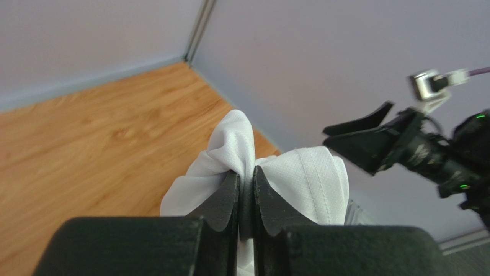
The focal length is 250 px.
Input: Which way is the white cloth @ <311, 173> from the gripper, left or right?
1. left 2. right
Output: 2. right
